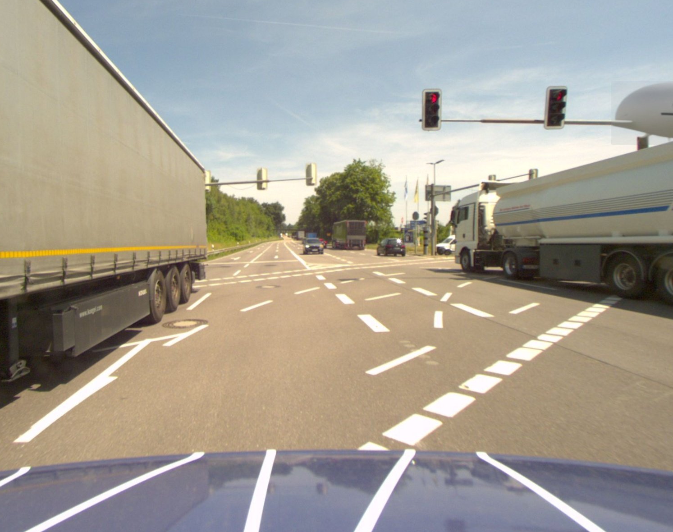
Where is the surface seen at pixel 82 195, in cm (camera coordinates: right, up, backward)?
(-295, 80, -428)

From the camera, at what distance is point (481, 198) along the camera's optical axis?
1808 centimetres

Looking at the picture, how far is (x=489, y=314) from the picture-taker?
9954 millimetres

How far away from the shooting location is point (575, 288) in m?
12.2

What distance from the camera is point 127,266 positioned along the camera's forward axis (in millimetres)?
5668

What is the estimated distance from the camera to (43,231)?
345 centimetres

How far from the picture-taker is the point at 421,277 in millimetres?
18730

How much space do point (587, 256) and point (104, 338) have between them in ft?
38.7

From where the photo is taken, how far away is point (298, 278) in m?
18.2

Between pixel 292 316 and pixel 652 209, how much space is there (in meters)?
8.04

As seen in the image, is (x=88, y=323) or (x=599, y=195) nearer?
(x=88, y=323)

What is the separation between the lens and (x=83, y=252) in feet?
13.8

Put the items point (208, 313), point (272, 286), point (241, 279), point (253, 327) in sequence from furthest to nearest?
point (241, 279) > point (272, 286) > point (208, 313) > point (253, 327)

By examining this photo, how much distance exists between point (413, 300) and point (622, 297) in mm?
4581

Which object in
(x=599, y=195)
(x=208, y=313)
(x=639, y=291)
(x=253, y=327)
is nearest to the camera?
(x=253, y=327)

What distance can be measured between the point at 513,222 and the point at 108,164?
14.0 meters

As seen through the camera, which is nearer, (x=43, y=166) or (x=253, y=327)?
(x=43, y=166)

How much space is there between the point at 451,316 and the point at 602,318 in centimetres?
300

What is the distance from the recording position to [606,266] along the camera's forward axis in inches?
438

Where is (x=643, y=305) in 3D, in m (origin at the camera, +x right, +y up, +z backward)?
(6.38, -0.80, -10.06)

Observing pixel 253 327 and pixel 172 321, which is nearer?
pixel 253 327

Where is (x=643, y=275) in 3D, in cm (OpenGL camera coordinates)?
(647, -16, -1016)

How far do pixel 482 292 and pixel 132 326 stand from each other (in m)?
10.9
